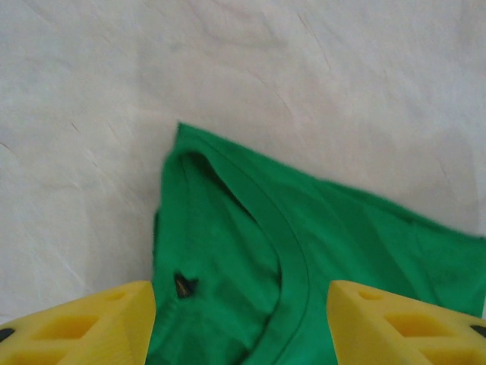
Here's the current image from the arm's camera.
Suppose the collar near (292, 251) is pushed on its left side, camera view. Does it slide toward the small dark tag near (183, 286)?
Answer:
no
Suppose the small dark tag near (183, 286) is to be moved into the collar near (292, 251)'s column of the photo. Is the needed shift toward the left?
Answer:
no
